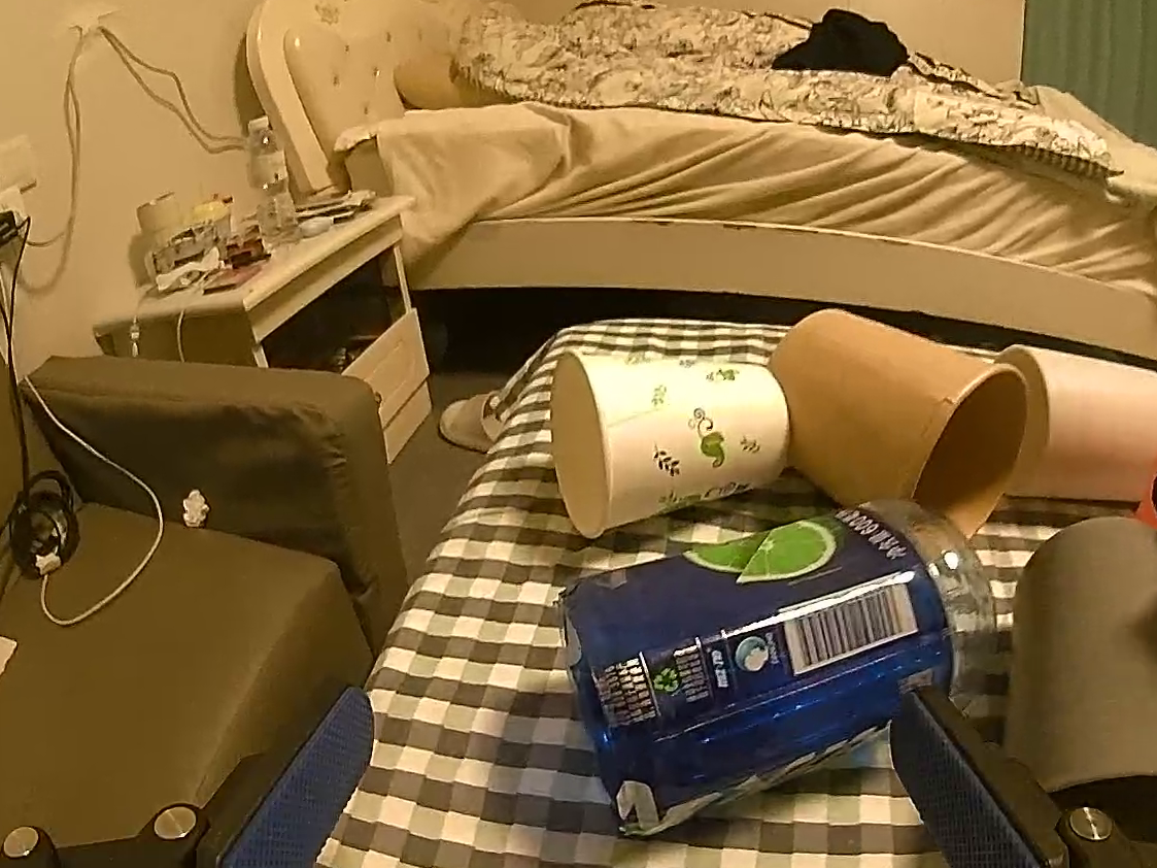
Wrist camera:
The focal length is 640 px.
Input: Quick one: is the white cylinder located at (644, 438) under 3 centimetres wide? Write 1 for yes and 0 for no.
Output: 0
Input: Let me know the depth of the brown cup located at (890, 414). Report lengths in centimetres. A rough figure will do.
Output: 20 centimetres.
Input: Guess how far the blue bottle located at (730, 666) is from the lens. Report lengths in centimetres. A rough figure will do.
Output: 13 centimetres.
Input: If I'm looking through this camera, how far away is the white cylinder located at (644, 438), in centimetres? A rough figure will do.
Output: 22 centimetres.
